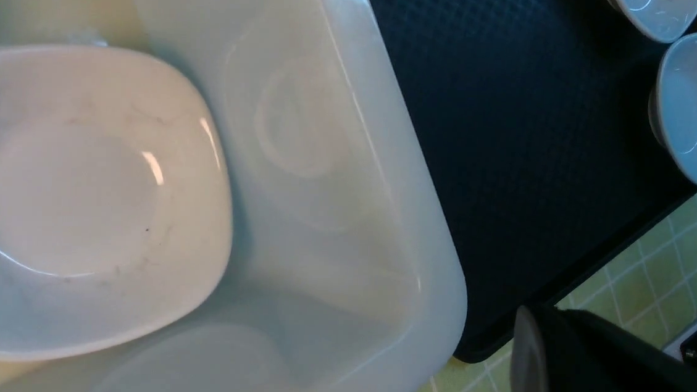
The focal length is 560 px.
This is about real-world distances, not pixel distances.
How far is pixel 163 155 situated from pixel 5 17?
9.4 cm

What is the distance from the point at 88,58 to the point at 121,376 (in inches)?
5.21

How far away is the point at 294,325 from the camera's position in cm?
21.6

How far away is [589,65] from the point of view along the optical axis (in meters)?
0.438

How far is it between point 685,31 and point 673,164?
0.119 metres

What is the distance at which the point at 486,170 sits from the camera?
1.245 feet

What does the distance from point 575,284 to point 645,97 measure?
0.178 m

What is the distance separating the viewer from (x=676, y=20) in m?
0.461

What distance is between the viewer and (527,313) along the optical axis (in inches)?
4.42

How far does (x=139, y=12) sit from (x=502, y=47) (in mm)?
241

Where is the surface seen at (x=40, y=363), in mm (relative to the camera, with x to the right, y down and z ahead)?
(-137, 75, 250)

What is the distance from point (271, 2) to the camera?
0.628 ft

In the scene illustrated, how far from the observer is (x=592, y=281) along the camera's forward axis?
43.5 centimetres

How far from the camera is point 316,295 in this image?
23.0cm

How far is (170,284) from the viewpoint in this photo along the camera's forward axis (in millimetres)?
252

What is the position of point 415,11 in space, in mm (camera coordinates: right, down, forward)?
(42, -117, 354)

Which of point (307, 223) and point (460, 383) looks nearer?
point (307, 223)

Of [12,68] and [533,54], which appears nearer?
[12,68]

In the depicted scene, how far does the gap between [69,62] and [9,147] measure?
4.4 centimetres

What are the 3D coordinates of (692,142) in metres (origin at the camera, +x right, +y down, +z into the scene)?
(0.296, -0.046, 0.481)
